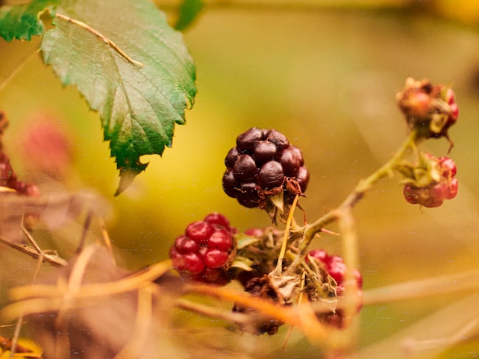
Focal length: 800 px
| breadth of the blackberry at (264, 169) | 1.5 cm |
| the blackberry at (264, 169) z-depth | 14.8 cm |
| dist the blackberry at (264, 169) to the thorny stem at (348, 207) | 1.7 cm |
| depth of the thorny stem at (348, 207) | 14.4 cm |
